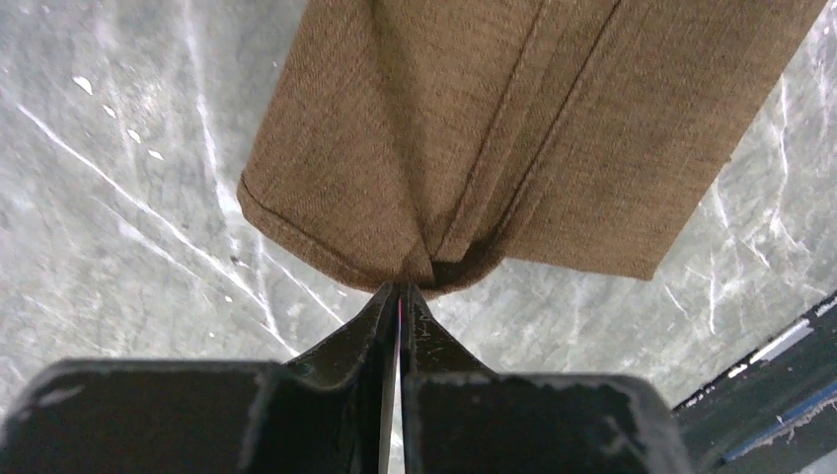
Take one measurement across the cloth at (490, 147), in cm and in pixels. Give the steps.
Actual size ≈ 16.8 cm
Endpoints: (253, 147), (733, 147)
Size in pixels = 733 − 253 = 480 px
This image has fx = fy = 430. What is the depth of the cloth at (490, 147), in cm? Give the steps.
Distance from the camera = focal length × actual size ÷ size in pixels = 430 × 16.8 ÷ 480 = 15.1 cm
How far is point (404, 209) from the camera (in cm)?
14.7
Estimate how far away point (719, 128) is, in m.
0.150
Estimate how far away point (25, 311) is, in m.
0.184
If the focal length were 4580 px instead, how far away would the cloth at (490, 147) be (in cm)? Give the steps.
Distance from the camera = focal length × actual size ÷ size in pixels = 4580 × 16.8 ÷ 480 = 160.3 cm
